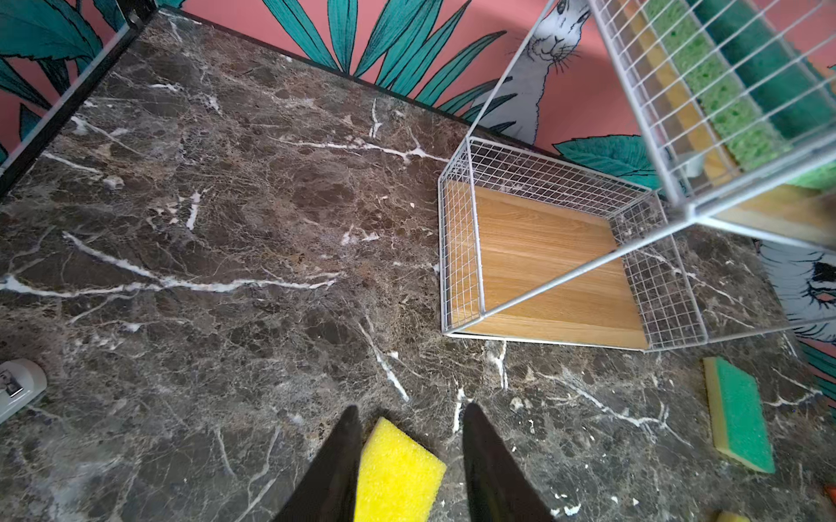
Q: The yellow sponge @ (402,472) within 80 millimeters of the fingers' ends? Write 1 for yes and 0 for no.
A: 0
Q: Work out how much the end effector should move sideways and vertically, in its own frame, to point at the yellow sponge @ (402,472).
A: left: 4 millimeters; down: 175 millimeters
